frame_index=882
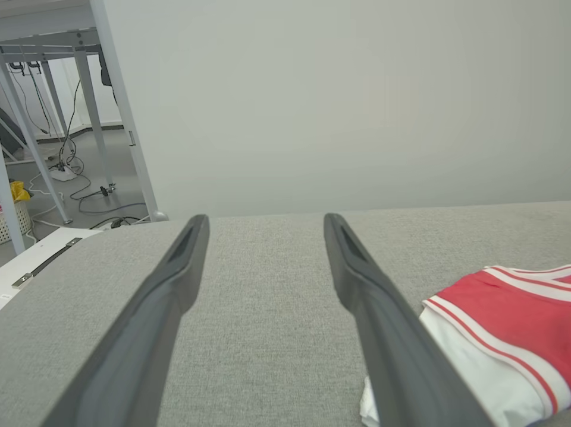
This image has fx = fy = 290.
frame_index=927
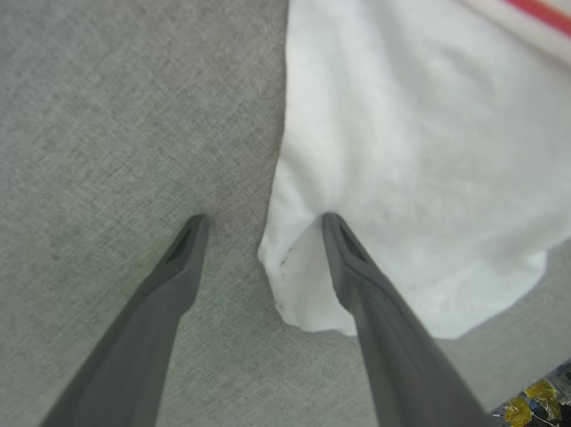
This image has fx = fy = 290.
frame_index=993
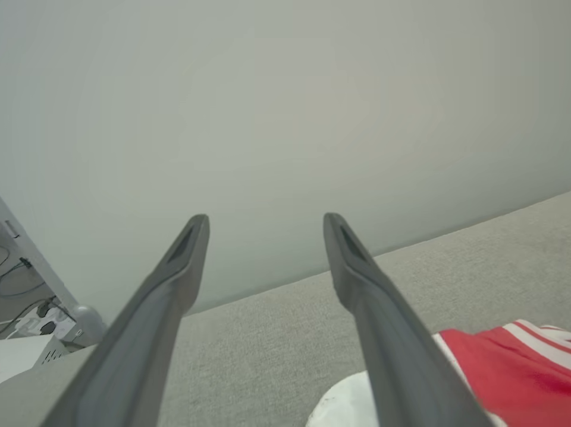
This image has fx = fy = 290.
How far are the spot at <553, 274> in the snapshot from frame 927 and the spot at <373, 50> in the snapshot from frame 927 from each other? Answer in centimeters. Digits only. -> 12.4
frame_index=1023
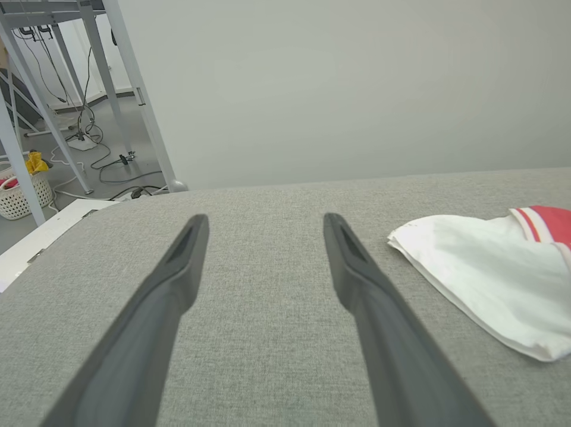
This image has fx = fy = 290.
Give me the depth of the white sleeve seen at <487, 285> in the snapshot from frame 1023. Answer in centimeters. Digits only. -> 21.1
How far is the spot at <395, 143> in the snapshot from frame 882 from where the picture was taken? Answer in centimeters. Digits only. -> 61.6
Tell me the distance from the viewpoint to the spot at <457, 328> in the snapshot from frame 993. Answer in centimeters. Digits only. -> 26.5
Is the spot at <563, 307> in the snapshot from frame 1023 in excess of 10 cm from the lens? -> yes
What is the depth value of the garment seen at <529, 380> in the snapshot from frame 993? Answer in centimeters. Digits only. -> 21.1
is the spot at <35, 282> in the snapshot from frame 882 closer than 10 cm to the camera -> no
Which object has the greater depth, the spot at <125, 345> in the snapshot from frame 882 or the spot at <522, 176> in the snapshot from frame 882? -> spot at <522, 176> in the snapshot from frame 882
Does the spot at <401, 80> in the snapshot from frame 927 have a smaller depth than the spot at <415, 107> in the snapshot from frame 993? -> yes
